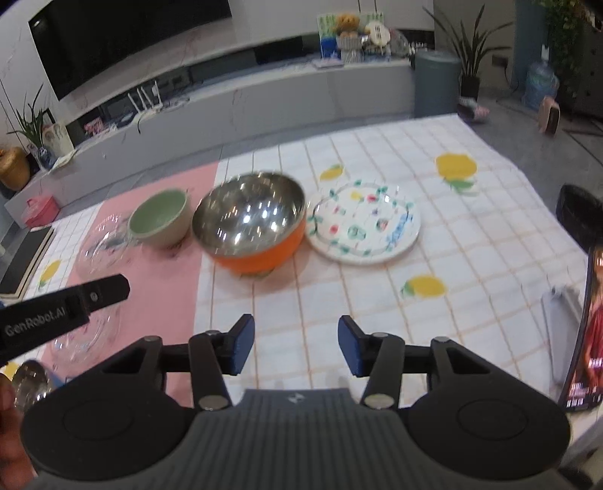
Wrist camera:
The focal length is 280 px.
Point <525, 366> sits 194mm from the camera.
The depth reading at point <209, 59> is 1324mm.
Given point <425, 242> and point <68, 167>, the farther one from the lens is point <68, 167>.
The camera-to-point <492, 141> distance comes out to 1151mm.
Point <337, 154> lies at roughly 466mm from the camera.
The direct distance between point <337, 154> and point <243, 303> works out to 306mm.
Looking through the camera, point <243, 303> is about 306mm away.
